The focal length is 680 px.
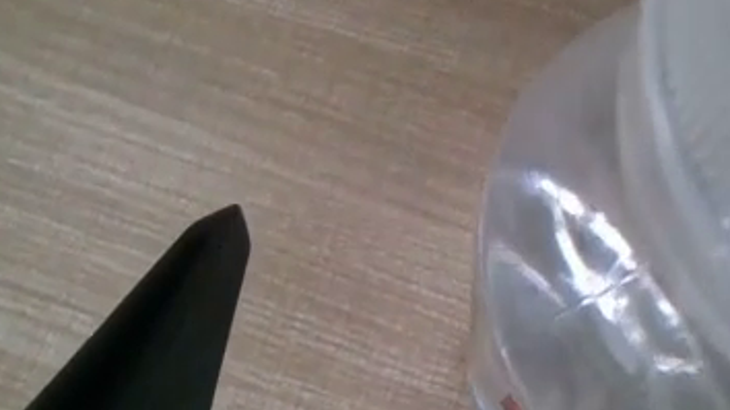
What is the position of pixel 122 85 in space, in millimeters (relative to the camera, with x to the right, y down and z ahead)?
(-83, -41, 253)

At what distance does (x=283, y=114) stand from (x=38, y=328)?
0.344ft

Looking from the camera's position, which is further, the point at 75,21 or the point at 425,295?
the point at 75,21

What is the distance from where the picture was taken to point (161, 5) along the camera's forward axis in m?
0.264

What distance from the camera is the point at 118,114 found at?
0.250 m

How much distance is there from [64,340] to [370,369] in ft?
0.316

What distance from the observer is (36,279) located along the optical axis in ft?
0.758

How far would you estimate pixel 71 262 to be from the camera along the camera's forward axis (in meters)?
0.232

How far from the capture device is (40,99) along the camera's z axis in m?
0.254

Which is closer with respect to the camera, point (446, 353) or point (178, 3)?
point (446, 353)

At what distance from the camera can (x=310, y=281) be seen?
0.224 meters

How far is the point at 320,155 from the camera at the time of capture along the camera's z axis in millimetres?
239

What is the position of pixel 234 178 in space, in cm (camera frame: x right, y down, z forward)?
(-4.3, -0.9, 23.8)

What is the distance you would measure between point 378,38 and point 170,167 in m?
0.087

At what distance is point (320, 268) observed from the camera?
0.225 meters

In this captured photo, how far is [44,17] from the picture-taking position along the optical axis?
26.5 cm

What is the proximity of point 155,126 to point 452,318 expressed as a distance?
122mm

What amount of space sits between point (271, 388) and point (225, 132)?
0.294 ft

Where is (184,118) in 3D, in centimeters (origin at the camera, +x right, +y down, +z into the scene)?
(-6.1, -2.9, 24.7)

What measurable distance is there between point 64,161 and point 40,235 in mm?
27

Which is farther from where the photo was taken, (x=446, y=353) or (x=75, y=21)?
(x=75, y=21)
